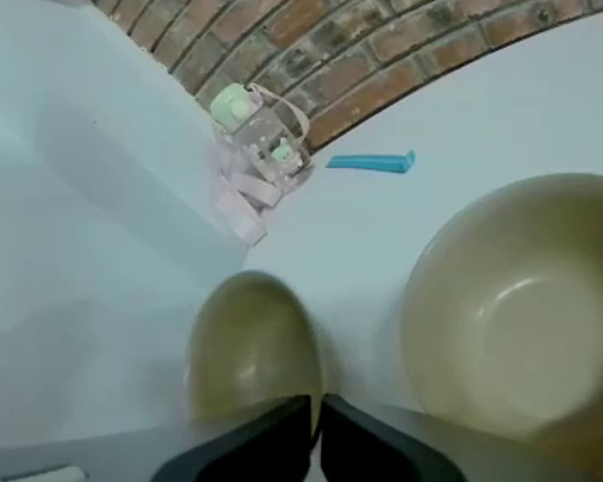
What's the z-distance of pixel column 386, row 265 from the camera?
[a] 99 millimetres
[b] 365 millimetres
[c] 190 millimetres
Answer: [c]
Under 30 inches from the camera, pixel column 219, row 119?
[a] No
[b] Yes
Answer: [b]
